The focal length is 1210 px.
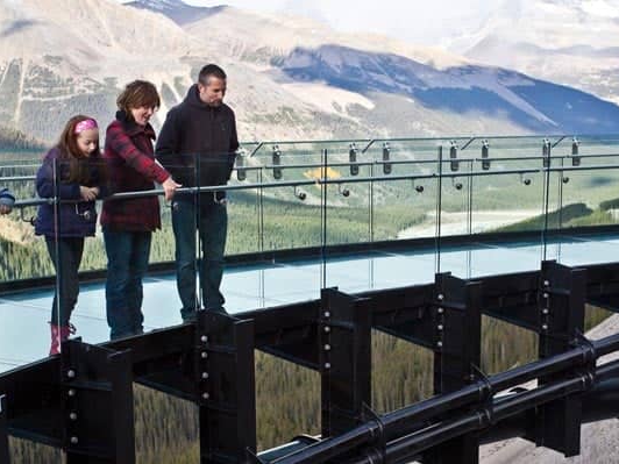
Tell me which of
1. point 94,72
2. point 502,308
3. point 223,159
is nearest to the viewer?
point 223,159

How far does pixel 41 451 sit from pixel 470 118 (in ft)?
237

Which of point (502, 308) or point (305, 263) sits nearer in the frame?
point (305, 263)

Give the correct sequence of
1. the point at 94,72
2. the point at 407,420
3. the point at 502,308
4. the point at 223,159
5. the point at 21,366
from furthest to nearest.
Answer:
the point at 94,72 > the point at 502,308 > the point at 407,420 > the point at 223,159 > the point at 21,366

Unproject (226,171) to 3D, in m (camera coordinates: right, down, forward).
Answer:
(-0.61, -0.44, 8.82)

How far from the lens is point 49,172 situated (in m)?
7.20

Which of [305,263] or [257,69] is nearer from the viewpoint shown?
[305,263]

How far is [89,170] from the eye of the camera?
7.42 metres

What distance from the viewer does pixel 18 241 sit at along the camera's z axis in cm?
725

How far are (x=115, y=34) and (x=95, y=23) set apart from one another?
1446 millimetres

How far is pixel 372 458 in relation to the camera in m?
10.3

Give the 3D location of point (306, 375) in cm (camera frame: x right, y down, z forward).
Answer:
(-3, 146, 1233)

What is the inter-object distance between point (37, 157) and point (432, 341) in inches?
209

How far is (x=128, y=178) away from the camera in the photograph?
793cm

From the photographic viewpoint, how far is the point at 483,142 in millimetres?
19855

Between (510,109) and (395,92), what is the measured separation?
7968 millimetres

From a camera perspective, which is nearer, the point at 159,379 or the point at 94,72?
the point at 159,379

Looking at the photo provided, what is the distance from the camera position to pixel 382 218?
34.1ft

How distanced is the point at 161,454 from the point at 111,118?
193 ft

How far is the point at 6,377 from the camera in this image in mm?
7137

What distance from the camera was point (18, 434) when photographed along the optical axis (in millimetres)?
7689

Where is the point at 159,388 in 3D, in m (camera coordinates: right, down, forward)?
(-1.13, 1.19, 9.14)

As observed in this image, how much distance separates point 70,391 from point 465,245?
4819 mm
